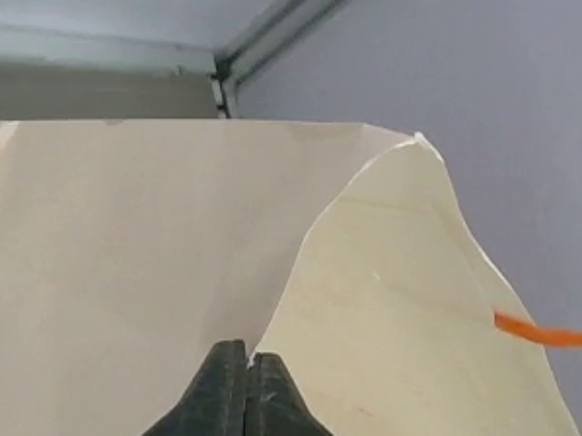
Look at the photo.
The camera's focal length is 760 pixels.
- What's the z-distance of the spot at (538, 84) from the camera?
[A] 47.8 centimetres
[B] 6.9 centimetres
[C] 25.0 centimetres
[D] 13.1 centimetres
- A
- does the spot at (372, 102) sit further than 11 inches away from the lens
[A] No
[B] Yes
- B
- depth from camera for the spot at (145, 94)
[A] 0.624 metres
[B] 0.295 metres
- A
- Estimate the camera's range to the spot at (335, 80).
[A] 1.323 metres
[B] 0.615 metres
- B
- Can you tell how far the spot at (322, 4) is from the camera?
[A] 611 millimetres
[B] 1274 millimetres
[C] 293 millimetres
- A
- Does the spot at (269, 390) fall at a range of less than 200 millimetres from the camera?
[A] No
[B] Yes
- B
